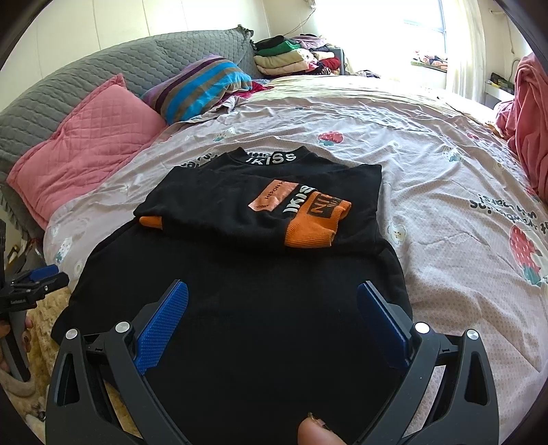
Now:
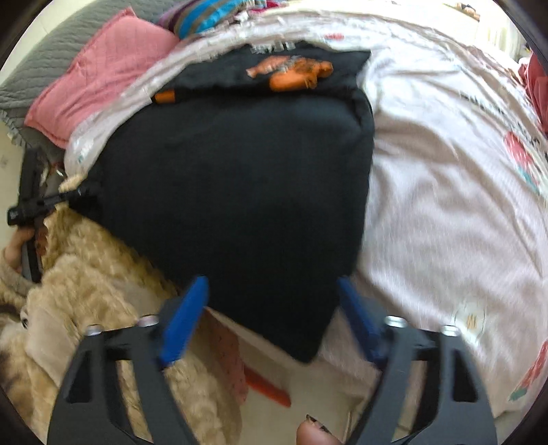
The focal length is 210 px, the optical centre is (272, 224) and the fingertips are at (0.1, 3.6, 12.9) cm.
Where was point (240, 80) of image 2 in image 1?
[243, 224]
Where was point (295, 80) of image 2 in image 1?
[313, 237]
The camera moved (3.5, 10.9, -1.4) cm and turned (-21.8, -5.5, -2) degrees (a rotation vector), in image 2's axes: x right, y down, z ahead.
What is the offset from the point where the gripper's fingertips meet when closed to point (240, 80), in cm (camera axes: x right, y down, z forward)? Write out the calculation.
Match in image 1: (243, 224)
Lens distortion: too large to triangulate
Estimated depth ≈ 23.1 cm
Right of the camera ≈ -4.2 cm
Down from the camera ≈ -19.3 cm
Offset = (right, down, depth) − fingertips = (-4.2, -19.3, 23.1) − (0.1, 3.6, 12.9) = (-4.3, -22.9, 10.2) cm
Between the fingers? no
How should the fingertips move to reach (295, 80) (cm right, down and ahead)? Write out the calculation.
Match in image 1: (313, 237)
Lens distortion: too large to triangulate
Estimated depth ≈ 20.7 cm
Right of the camera ≈ 2.7 cm
Down from the camera ≈ -17.3 cm
Offset = (right, down, depth) − fingertips = (2.7, -17.3, 20.7) − (0.1, 3.6, 12.9) = (2.6, -20.9, 7.8) cm
Between the fingers? no
